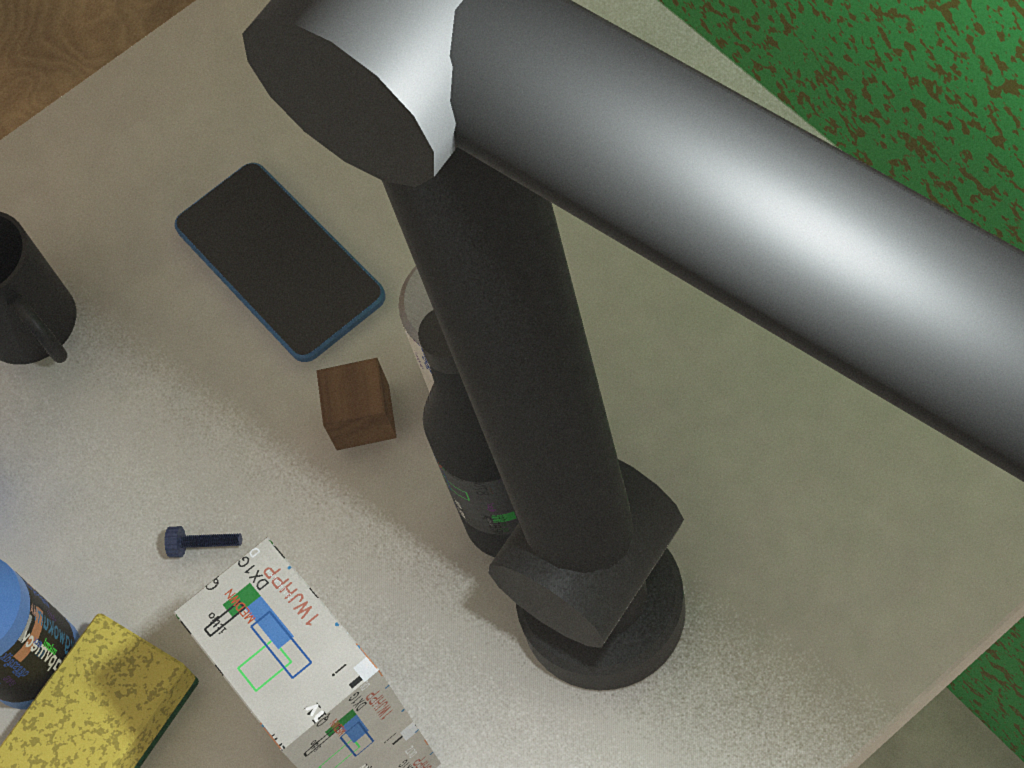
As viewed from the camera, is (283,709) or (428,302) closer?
(283,709)

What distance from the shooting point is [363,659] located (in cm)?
84.0

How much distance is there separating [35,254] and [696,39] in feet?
1.542

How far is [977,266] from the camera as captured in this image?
478 millimetres

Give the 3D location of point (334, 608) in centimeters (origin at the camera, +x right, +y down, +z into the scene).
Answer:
(-10.7, 13.5, 104.3)

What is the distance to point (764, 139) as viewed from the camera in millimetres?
496

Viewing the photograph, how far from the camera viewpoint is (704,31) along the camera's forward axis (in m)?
1.315

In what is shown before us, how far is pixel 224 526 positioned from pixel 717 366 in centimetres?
32.4

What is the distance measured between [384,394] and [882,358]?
61.4cm

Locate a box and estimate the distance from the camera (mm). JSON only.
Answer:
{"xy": [300, 669], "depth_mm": 842}

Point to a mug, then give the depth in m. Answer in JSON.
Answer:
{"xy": [30, 301], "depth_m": 1.106}

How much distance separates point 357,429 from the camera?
1.070 metres

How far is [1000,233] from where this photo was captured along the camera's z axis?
1150 mm

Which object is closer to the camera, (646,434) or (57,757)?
(57,757)

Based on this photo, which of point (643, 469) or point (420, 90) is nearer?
point (420, 90)

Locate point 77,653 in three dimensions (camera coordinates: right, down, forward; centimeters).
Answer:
(-25.6, 15.9, 101.9)

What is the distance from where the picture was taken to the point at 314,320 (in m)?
1.128

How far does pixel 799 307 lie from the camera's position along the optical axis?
492 millimetres

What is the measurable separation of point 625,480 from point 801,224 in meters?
0.426
